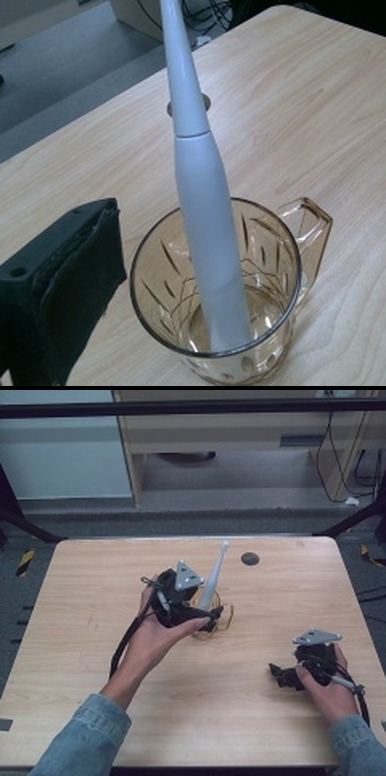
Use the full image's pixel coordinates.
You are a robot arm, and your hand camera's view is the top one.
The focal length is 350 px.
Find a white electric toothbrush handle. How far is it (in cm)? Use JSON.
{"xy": [206, 211], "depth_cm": 15.5}
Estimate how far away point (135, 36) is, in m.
1.746
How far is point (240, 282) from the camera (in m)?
0.179
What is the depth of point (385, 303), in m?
0.236
